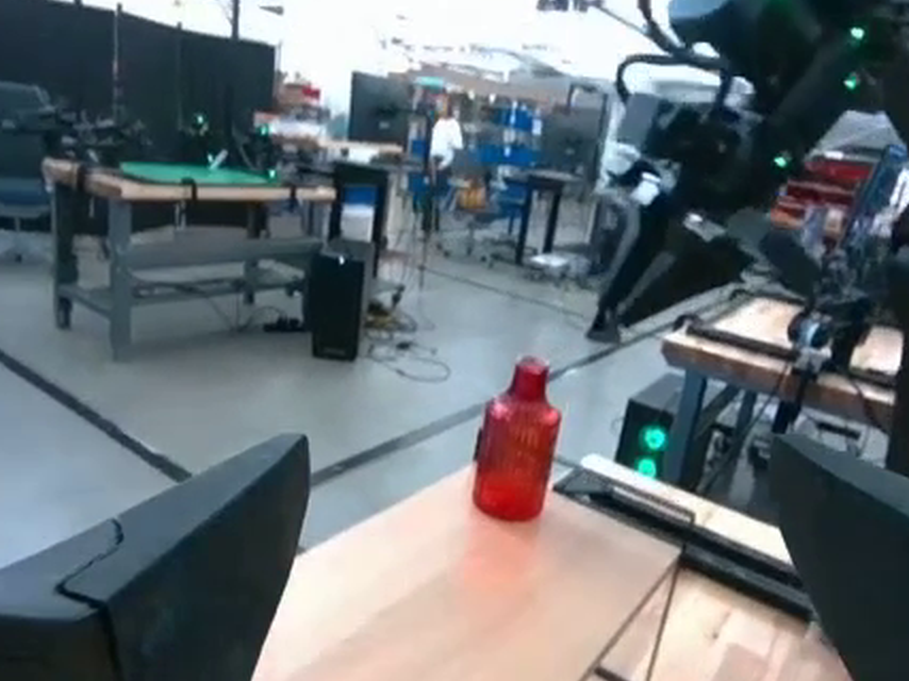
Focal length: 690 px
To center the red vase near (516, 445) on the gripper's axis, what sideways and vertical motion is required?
The gripper should go 0.012 meters right and 0.196 meters down.
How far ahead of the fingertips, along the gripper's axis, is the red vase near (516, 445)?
Around 0.374 meters forward.
